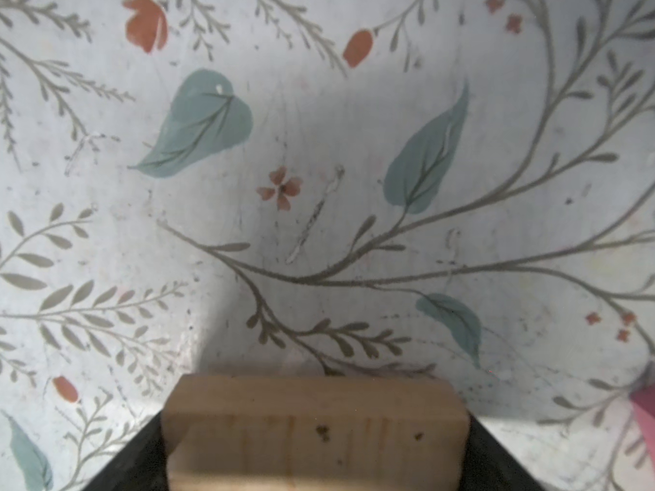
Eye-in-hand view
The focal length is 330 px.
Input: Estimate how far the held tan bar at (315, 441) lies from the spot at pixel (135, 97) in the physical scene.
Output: Roughly 9.4 centimeters in a straight line.
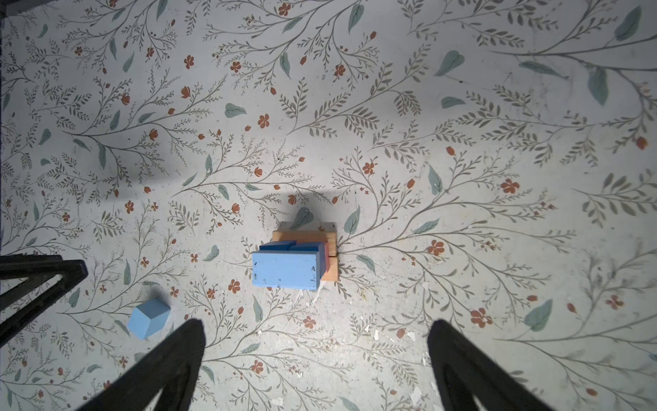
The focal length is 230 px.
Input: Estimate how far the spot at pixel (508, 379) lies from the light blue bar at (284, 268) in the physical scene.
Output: Roughly 16.0 centimeters in a straight line.
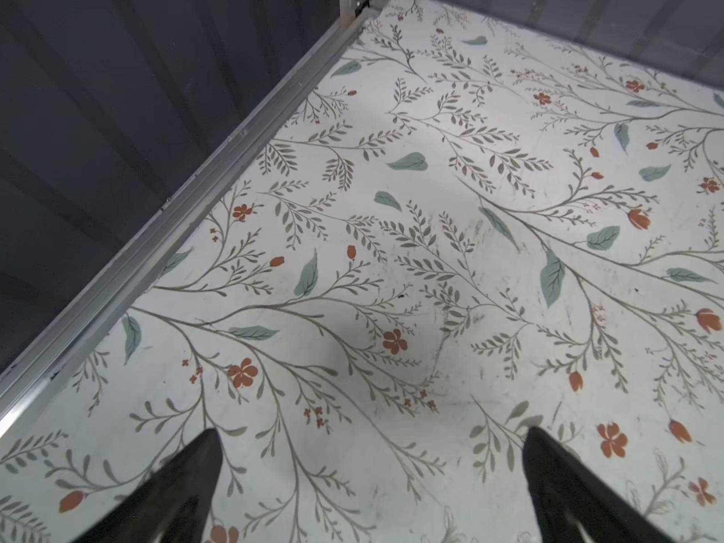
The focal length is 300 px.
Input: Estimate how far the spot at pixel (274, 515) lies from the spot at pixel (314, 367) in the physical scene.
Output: Roughly 6.9 centimeters in a straight line.
